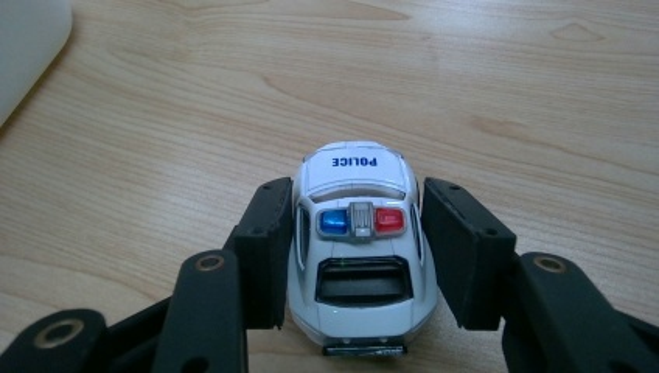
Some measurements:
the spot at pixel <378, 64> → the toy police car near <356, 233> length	9.7cm
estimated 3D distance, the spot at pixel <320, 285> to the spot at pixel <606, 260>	9.8cm
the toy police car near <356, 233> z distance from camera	8.0cm
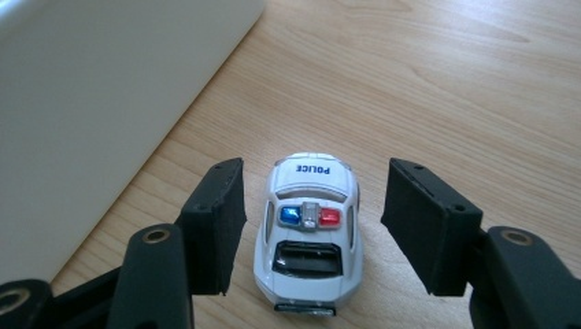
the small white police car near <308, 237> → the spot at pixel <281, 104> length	9.6cm
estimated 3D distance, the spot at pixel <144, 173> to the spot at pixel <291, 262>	10.2cm
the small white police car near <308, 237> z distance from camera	8.9cm
